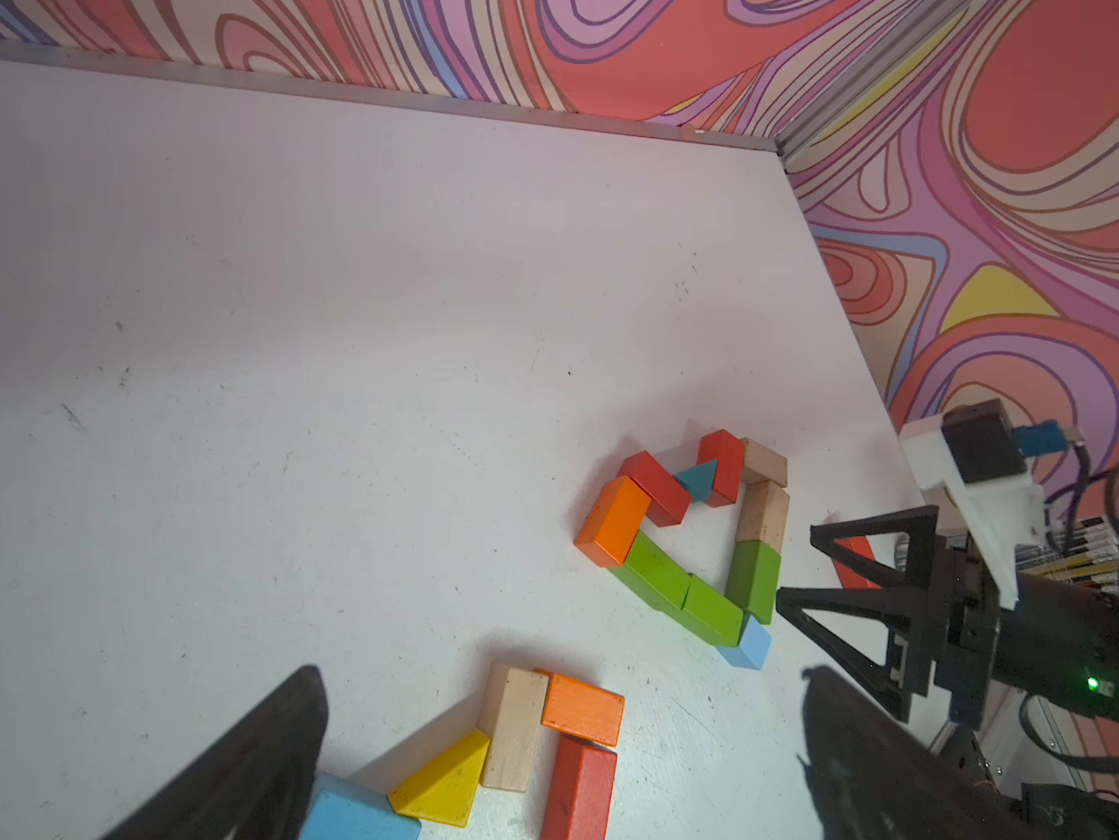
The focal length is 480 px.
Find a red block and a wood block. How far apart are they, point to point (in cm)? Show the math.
Red block: at (585, 763), depth ≈ 30.4 cm
Wood block: at (514, 698), depth ≈ 29.4 cm
Offset in the image plane ≈ 6.3 cm
Depth offset = 30.4 − 29.4 = 1.0 cm
Total distance = √(offset in the image plane² + depth offset²) = √(6.3² + 1.0²) = 6.4 cm
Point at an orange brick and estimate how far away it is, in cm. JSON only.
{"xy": [585, 709], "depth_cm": 31.4}
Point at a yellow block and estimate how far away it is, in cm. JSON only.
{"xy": [437, 793], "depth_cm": 26.2}
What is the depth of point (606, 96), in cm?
54.2
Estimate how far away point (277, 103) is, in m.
0.358
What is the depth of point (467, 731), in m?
0.304
